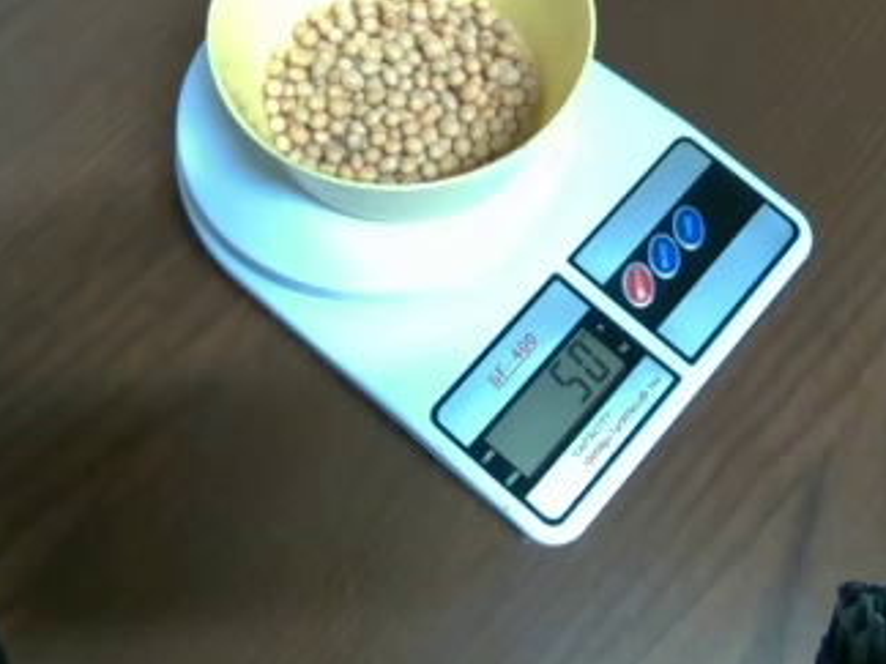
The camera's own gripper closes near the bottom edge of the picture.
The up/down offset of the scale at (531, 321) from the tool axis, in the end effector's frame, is 5.5 cm down.
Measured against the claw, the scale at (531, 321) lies right.
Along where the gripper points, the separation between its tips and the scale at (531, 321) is 20.1 cm.
